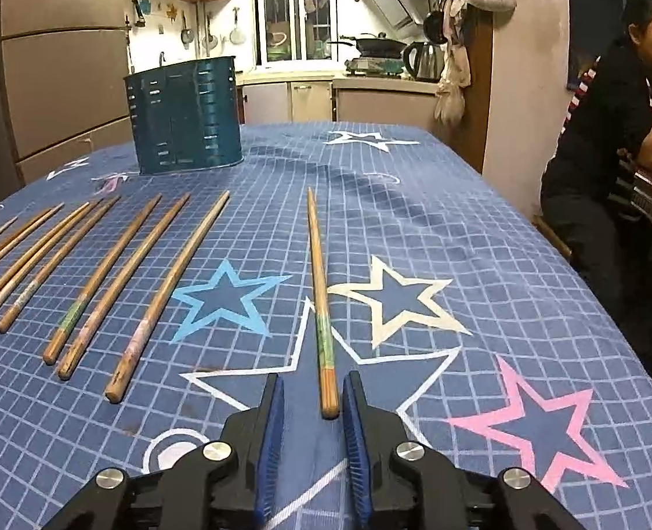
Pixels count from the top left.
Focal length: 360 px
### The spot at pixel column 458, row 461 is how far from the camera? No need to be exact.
I'd say 4 inches.

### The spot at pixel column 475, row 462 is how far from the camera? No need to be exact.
I'd say 4 inches.

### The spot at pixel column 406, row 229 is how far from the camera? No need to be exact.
I'd say 10 inches.

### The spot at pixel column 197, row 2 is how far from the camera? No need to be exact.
I'd say 99 inches.

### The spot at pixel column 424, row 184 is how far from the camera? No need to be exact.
I'd say 14 inches.

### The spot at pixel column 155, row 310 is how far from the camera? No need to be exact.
I'd say 7 inches.

